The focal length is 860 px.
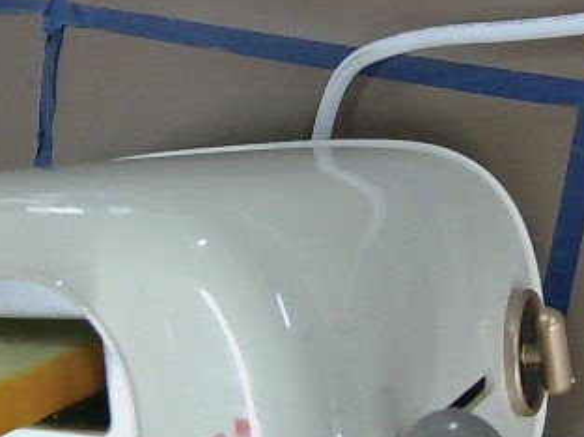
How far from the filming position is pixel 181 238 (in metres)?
0.181

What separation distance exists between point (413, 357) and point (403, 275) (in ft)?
0.069

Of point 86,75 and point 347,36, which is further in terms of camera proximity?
point 86,75

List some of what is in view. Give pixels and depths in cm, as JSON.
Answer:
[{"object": "gold knob", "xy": [536, 355], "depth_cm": 25.9}]

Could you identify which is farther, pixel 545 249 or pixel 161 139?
pixel 161 139

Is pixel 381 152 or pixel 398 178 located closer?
pixel 398 178

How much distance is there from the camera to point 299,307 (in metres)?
0.173

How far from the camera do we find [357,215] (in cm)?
21.0

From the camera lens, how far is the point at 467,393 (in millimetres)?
221

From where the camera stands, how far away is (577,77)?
11.37 inches

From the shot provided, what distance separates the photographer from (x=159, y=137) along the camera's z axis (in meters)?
0.380

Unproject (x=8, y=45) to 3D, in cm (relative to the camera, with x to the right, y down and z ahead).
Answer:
(-13.2, -8.1, 41.8)

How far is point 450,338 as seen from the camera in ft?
0.706

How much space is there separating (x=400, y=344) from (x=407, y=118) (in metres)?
0.147

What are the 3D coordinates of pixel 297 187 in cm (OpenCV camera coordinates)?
(0.1, -0.8, 21.1)

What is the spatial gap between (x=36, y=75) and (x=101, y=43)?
4.1 centimetres

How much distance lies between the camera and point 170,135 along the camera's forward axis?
377 millimetres

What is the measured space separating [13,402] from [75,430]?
0.015 m
